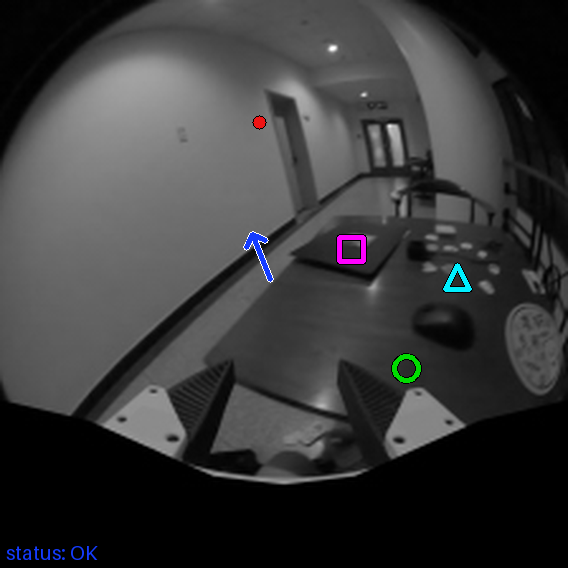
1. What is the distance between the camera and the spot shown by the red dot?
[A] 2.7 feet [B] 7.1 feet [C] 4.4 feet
[B] 7.1 feet
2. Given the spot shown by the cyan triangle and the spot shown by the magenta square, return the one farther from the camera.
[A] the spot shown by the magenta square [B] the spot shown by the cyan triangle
[A] the spot shown by the magenta square
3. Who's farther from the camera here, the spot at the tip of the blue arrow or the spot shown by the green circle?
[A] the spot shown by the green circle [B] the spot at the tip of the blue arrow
[B] the spot at the tip of the blue arrow
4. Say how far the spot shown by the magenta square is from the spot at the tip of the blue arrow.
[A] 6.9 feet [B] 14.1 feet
[A] 6.9 feet
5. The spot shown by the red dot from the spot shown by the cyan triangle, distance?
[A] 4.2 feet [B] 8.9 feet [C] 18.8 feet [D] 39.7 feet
[B] 8.9 feet
